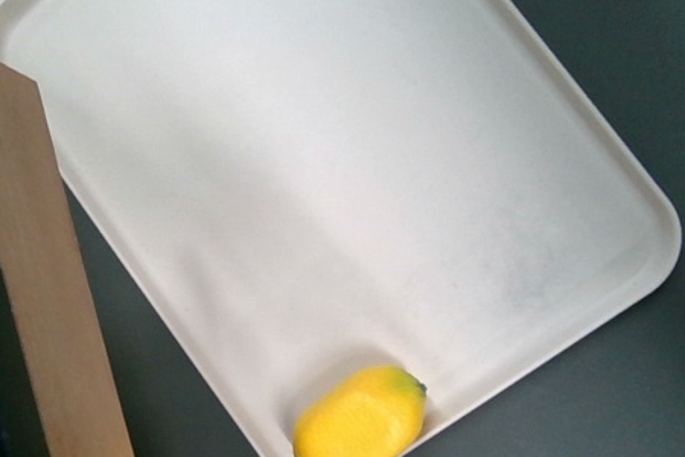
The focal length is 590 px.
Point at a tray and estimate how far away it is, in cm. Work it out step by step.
Position in the image: (344, 168)
Edges: (132, 274), (511, 6)
Apparent size = √((511 - 132)² + (274 - 6)²) = 464 px
Real size ≈ 26.8 cm
Depth = focal length × real size / apparent size = 590 × 26.8 / 464 = 34.1 cm
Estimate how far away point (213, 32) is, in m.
0.355
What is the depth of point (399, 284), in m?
0.343
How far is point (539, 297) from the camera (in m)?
0.327
